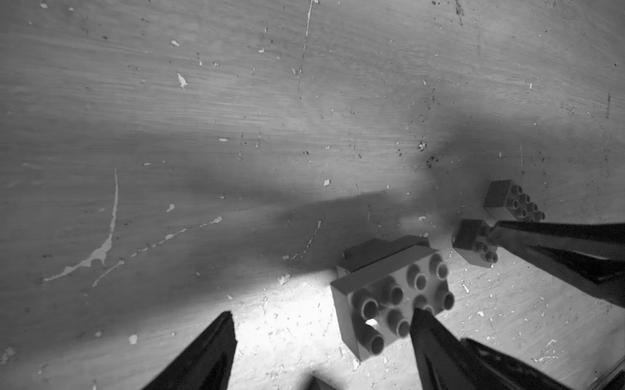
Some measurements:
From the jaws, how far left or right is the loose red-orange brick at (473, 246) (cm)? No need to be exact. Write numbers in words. right: fourteen centimetres
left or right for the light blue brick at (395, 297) right
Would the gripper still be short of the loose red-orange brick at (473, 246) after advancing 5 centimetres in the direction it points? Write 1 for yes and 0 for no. 1
